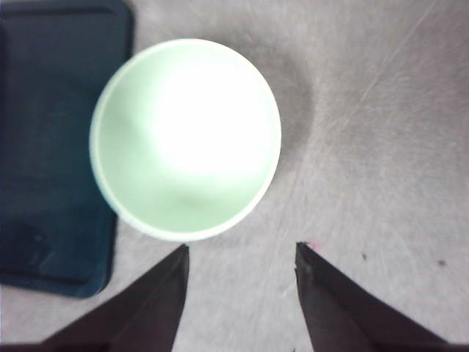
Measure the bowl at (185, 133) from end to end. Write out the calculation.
Actual size: about 14.0 cm
Edges: (185, 39), (185, 240)
Apparent size = 240 - 39 = 201 px
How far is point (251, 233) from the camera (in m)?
0.272
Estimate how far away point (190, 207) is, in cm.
26.1
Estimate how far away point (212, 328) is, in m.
0.275
